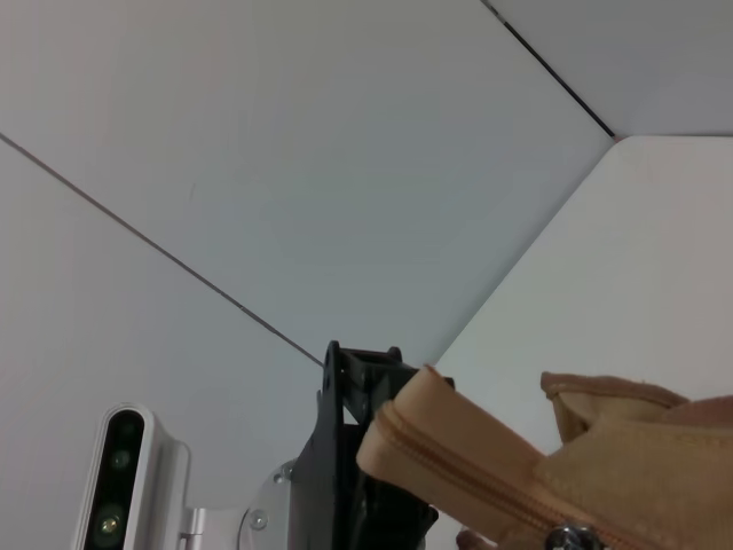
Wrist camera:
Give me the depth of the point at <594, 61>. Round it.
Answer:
~27 inches
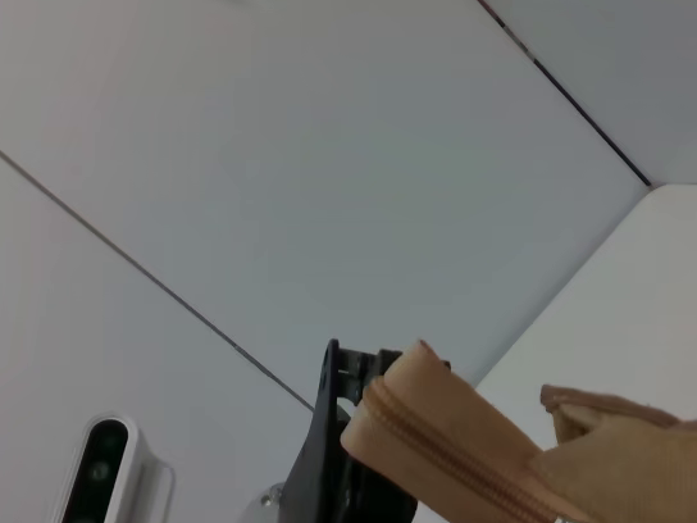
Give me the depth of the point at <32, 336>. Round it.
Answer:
~27 inches
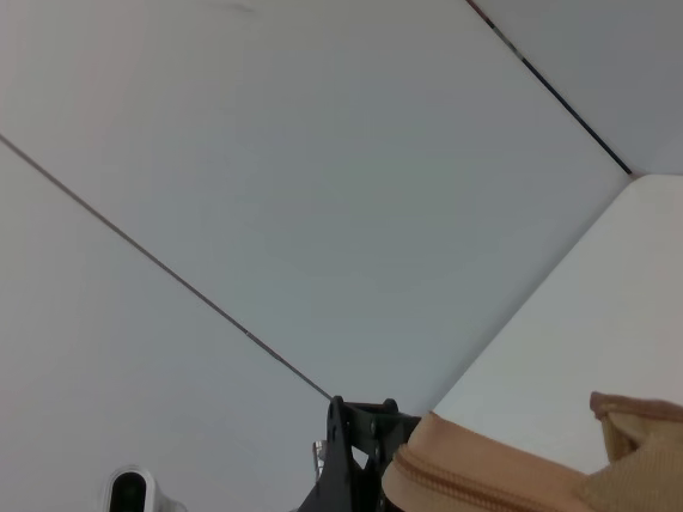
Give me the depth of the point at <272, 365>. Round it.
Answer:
~29 inches
